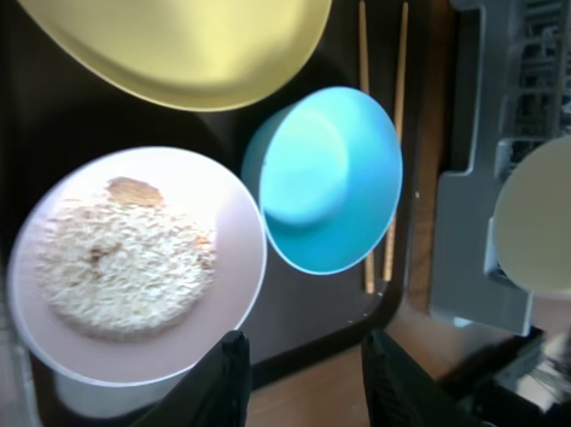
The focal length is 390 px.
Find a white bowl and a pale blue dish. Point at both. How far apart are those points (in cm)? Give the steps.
White bowl: pixel (196, 182), depth ≈ 22.5 cm
Pale blue dish: pixel (321, 162), depth ≈ 29.6 cm
Difference in the image plane ≈ 7.8 cm
Depth difference = 29.6 − 22.5 = 7.1 cm
Straight-line distance = √(difference in the image plane² + depth difference²) = √(7.8² + 7.1²) = 10.5 cm
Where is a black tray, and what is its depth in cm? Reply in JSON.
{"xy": [56, 118], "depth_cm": 19.3}
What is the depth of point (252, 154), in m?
0.242
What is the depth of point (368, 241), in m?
0.283
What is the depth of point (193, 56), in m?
0.225
